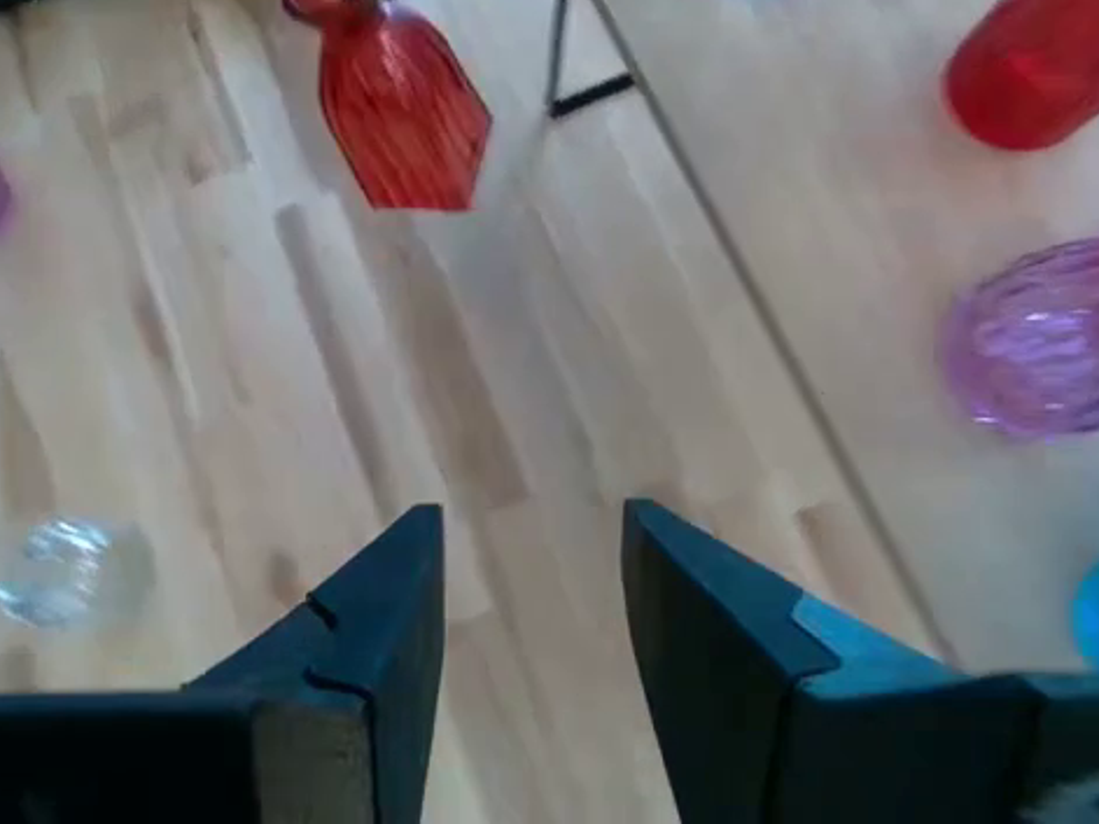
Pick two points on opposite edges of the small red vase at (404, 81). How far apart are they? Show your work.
Real span ≈ 5.9 cm
Endpoints: (327, 121), (456, 56)
Apparent span = sqrt((456 - 327)^2 + (121 - 56)^2) = 144 px
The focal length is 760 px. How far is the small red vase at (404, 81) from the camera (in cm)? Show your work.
Depth = focal length * real span / apparent span = 760 * 5.9 / 144 = 31.1 cm
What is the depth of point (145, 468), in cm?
45.9
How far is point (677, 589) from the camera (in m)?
0.081
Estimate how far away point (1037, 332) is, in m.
0.259
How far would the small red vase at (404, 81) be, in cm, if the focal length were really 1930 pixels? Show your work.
Depth = focal length * real span / apparent span = 1930 * 5.9 / 144 = 79.1 cm
